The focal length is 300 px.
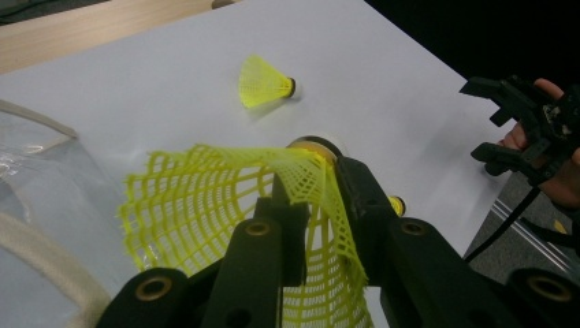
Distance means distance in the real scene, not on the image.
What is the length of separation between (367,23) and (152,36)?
0.372 meters

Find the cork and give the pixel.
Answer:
(315,145)

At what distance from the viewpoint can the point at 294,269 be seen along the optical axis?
0.081 metres

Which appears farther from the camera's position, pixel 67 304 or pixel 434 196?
pixel 434 196

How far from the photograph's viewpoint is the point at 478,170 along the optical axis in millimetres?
433

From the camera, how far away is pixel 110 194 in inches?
11.44

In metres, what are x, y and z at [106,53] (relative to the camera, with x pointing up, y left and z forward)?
(0.139, 0.233, 0.372)

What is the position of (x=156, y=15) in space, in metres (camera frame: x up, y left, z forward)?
(0.230, 0.207, 0.456)

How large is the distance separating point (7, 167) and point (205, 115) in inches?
7.68

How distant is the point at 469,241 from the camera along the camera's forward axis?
369 millimetres

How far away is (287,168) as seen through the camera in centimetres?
9.7

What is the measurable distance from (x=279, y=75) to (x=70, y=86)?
0.799ft

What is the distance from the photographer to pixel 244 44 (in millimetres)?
443

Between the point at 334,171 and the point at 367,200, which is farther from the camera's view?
the point at 334,171

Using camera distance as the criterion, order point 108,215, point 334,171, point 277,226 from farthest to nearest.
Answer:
point 108,215
point 334,171
point 277,226

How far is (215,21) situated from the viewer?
0.452m

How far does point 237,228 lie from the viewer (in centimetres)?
7.3

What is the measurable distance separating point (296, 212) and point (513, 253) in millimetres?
1518
